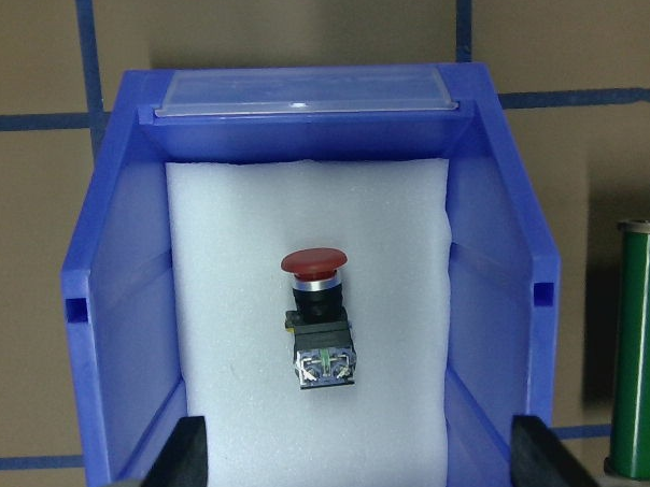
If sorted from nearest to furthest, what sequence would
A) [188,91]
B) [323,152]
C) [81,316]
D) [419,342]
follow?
[81,316], [188,91], [323,152], [419,342]

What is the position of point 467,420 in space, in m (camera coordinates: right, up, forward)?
(0.084, -0.104, 0.292)

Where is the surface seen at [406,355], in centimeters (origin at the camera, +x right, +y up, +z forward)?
(5.3, -7.3, 32.4)

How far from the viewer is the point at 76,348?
0.677ft

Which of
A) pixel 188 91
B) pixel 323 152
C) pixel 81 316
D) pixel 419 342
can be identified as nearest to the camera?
pixel 81 316

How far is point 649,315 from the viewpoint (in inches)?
10.84

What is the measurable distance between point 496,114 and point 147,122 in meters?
0.18

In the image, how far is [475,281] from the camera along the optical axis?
0.27 meters

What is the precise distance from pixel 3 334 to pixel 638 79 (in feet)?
1.49

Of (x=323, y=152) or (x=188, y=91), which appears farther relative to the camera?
(x=323, y=152)

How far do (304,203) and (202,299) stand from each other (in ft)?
0.29

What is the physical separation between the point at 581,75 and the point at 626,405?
0.676 feet

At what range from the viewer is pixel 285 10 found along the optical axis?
308mm

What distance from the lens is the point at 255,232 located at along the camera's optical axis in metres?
0.31

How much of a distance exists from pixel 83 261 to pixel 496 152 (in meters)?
0.19

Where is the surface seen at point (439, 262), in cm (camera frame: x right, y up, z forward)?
(7.2, -1.2, 31.4)

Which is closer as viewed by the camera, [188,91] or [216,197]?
[188,91]

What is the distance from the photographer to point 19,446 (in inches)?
13.72

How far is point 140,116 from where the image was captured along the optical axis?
259 millimetres

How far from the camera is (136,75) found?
0.891 feet

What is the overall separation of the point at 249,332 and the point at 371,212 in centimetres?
10.9

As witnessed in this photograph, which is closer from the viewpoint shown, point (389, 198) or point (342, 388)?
point (389, 198)

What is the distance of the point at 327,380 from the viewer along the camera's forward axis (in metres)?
0.29
